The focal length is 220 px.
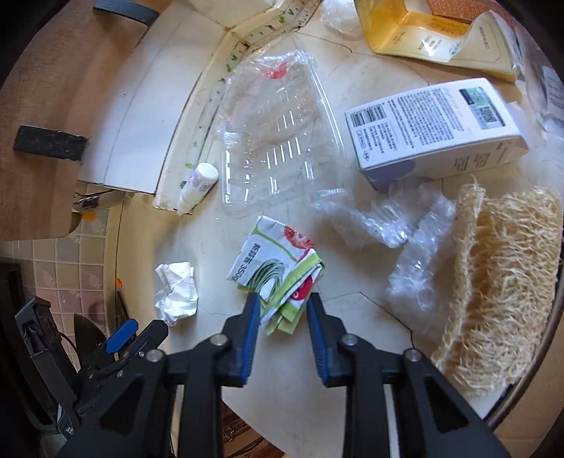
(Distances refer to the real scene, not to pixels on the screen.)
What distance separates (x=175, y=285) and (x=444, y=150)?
0.776ft

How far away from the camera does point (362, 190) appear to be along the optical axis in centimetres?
12.0

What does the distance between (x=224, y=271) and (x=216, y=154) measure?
0.130m

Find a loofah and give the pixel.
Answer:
[503,267]

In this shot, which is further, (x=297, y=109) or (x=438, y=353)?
(x=297, y=109)

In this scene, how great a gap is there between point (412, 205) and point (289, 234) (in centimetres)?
7.3

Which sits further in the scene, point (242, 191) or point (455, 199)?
point (242, 191)

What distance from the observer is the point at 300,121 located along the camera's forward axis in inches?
5.97

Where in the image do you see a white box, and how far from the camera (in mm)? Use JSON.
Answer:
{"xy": [433, 127], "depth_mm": 67}

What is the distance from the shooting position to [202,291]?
0.701 ft

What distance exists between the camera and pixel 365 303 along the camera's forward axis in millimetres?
115

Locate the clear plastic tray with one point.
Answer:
[275,141]

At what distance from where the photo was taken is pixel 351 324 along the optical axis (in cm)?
11.8

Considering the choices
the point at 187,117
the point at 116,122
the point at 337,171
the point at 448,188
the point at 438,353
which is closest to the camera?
the point at 438,353

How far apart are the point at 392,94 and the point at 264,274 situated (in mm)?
152

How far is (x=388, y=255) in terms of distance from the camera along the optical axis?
0.109 m

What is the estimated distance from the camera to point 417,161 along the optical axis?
7.6 centimetres

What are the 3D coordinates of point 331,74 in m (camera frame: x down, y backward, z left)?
(-0.139, -0.136, -0.041)

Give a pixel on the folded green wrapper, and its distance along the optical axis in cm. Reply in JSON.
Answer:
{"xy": [279, 271], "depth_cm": 13.4}

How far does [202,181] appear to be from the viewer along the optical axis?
0.194 metres

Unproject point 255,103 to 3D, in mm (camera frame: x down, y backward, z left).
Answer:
(-108, -142, 22)
